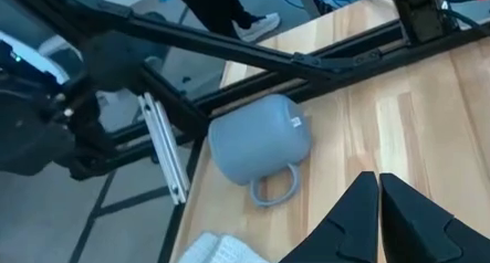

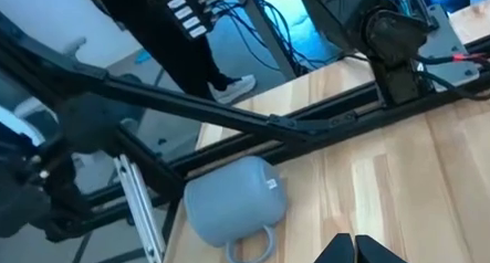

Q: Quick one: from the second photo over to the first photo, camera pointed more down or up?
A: Down.
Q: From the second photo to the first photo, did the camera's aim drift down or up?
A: Down.
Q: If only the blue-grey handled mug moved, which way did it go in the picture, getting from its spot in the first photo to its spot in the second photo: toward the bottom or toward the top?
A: Toward the bottom.
